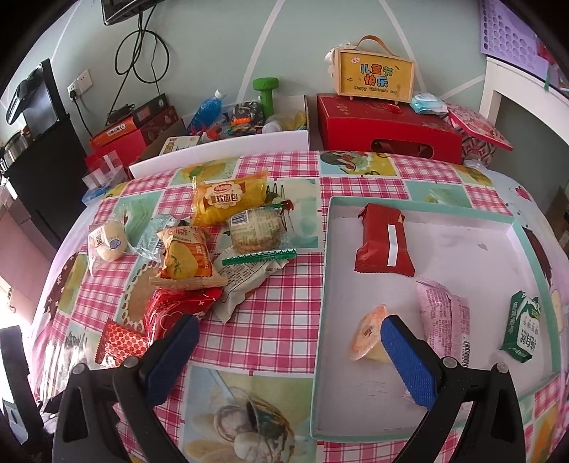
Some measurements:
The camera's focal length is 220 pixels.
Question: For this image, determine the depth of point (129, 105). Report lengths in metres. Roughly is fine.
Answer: Around 0.43 metres

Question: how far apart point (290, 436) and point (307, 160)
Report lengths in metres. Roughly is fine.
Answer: Around 0.35 metres

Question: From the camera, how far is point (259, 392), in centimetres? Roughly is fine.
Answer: Around 15 centimetres

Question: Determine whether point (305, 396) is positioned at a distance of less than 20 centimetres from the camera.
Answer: Yes

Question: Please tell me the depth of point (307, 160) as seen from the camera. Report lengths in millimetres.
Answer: Around 319 millimetres

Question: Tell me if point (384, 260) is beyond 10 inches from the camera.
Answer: No

